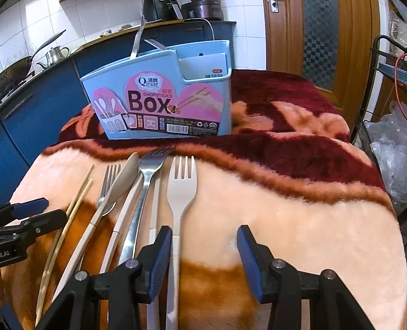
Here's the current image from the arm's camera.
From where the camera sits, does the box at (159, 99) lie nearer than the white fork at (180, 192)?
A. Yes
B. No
B.
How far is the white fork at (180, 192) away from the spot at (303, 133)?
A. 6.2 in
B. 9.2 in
A.
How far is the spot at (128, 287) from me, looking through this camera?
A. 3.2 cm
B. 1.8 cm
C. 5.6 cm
C.
